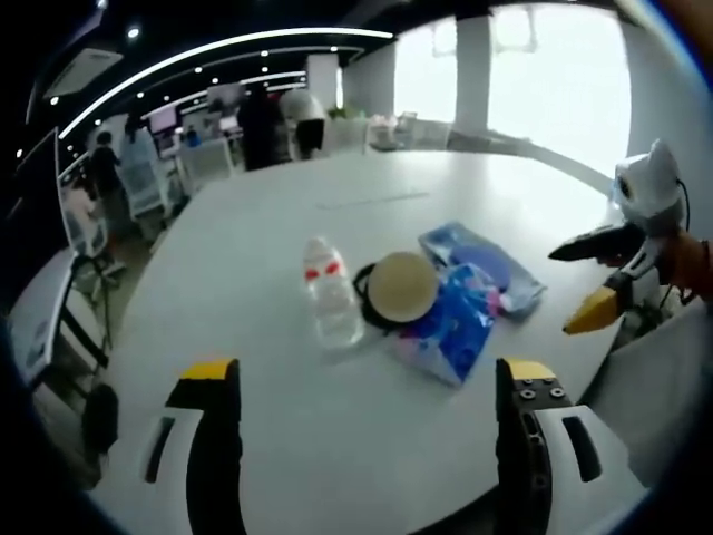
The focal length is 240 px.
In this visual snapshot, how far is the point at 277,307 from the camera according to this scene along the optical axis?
28.7cm

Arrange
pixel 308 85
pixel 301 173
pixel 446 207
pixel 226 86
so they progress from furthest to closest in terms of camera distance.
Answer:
pixel 308 85 > pixel 226 86 > pixel 301 173 > pixel 446 207

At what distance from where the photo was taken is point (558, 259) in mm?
226

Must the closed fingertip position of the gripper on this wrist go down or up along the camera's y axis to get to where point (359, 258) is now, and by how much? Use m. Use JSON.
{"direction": "up", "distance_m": 0.057}

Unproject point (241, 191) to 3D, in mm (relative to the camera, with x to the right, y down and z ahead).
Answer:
(-419, -238, 693)

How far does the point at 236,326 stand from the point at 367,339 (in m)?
0.163

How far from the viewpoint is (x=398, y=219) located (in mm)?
485

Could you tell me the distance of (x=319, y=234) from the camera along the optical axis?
17.07 inches

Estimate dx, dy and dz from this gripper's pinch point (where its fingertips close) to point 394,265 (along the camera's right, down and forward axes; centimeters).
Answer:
(3.1, -4.7, 10.4)

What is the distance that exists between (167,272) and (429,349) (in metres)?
0.470

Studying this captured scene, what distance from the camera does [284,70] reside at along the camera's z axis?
13.403ft

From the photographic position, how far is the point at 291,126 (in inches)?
85.14

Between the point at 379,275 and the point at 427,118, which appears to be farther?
the point at 427,118

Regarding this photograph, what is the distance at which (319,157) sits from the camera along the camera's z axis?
2.136m

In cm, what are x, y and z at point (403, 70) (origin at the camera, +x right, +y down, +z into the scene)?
(67.9, -340.0, 316.3)

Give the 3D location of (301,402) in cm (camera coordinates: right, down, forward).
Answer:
(-6.0, 13.1, 18.7)

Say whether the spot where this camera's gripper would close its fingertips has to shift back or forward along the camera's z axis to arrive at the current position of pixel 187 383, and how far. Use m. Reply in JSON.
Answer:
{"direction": "back", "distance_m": 0.056}

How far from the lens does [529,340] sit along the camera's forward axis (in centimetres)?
22.9

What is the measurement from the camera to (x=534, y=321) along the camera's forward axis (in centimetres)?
25.2

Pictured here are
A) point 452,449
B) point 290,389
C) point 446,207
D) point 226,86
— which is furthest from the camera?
point 226,86

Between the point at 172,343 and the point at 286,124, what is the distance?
2.599m

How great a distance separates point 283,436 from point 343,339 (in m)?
0.125

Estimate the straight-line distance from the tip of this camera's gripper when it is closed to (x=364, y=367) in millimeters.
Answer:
111

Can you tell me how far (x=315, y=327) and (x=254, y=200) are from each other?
503 millimetres

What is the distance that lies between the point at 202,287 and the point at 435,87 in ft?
12.596

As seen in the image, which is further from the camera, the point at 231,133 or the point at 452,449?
the point at 231,133
